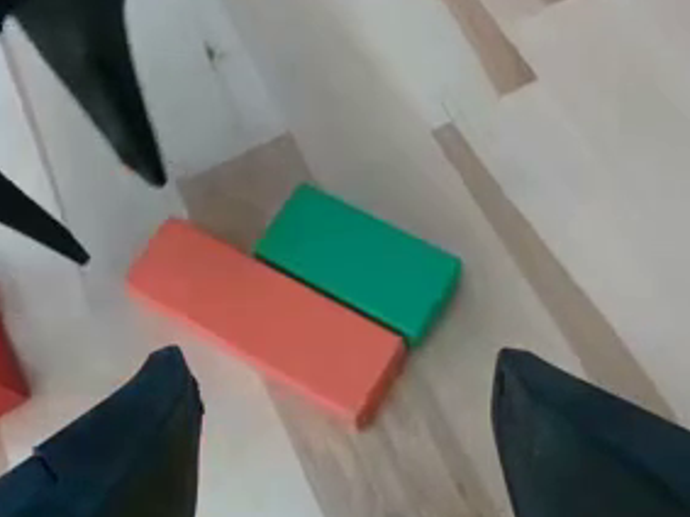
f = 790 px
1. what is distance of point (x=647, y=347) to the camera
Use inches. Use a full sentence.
Point (x=647, y=347) appears at a camera distance of 9.7 in.
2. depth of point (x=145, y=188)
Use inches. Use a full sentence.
The camera sees point (x=145, y=188) at a depth of 11.2 in.
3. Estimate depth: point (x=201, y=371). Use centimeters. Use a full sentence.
In this image, the depth of point (x=201, y=371) is roughly 25.5 cm.
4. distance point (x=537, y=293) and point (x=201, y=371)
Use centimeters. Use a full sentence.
Between point (x=537, y=293) and point (x=201, y=371), the distance is 11.0 cm.
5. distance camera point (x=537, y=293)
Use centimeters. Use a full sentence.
The distance between the lens and point (x=537, y=293) is 25.5 cm.
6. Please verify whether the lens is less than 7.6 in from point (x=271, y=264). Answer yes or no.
no
